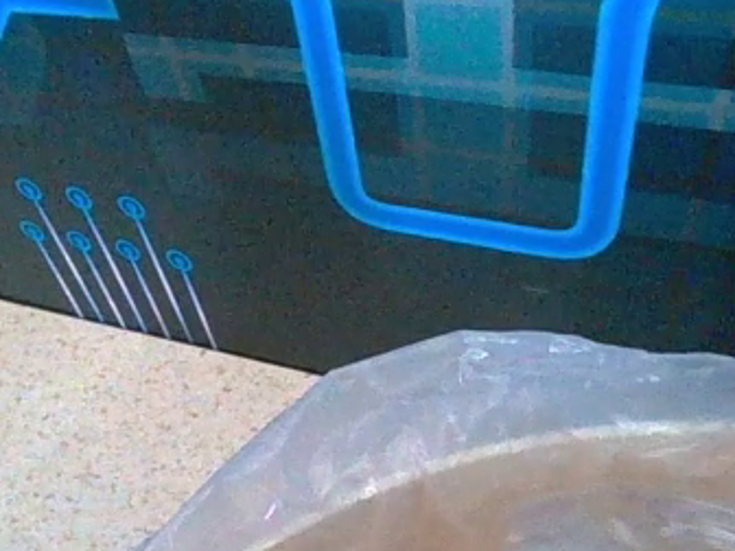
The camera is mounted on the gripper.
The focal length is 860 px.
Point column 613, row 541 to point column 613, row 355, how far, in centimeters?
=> ~3.7 cm
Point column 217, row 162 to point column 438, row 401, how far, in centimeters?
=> ~29.7 cm
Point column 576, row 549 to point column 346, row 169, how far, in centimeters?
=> ~26.2 cm
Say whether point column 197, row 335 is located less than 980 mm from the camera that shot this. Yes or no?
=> Yes
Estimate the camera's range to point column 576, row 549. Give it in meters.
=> That's 0.165 m.
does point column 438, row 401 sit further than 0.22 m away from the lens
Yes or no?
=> No
